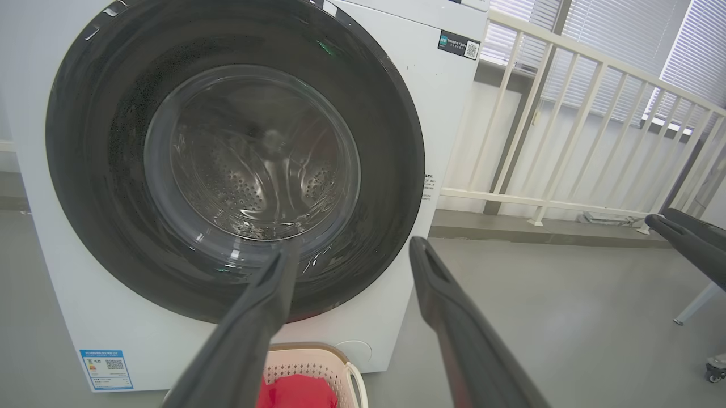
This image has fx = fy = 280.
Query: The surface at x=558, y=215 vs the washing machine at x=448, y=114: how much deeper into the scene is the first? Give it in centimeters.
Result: 144 cm
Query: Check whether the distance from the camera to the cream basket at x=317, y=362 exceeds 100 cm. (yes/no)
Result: no
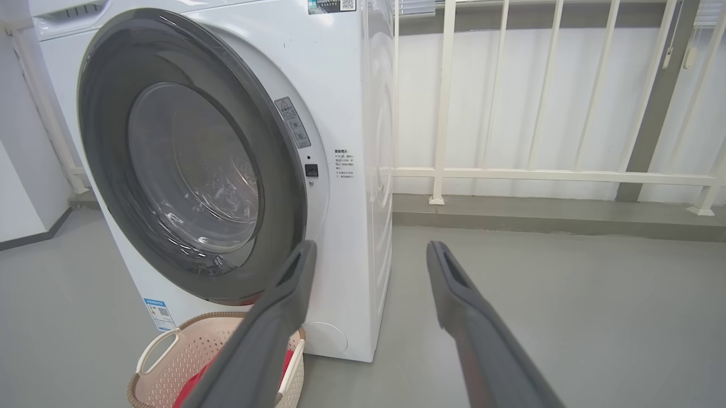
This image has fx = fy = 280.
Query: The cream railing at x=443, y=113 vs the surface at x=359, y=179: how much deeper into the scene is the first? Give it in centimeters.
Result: 75 cm
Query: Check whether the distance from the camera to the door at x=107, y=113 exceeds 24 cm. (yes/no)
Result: yes
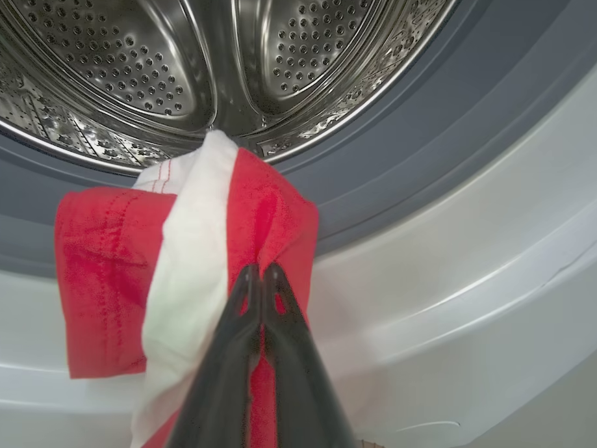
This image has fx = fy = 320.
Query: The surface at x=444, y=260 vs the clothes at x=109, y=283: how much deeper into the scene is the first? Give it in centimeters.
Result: 3 cm
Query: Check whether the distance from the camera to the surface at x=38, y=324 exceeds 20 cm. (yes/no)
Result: no
